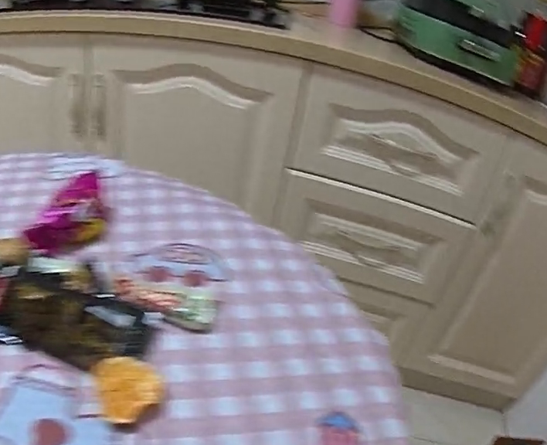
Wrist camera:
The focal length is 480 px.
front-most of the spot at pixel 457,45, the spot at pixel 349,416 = spot at pixel 349,416
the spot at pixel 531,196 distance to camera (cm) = 87.7
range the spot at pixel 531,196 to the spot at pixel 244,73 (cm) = 60.2
